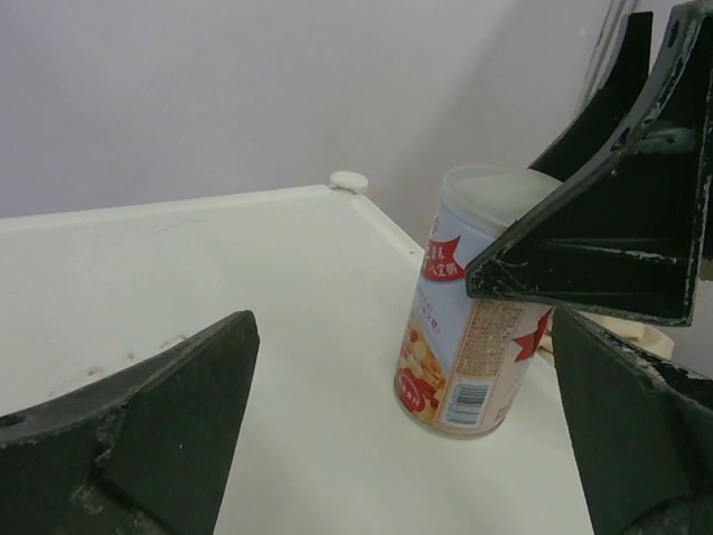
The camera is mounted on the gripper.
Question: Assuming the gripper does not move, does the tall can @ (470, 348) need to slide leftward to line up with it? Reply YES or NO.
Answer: YES

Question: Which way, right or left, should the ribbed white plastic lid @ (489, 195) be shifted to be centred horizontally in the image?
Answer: left

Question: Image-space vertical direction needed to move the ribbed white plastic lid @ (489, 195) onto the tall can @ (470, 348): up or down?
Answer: down

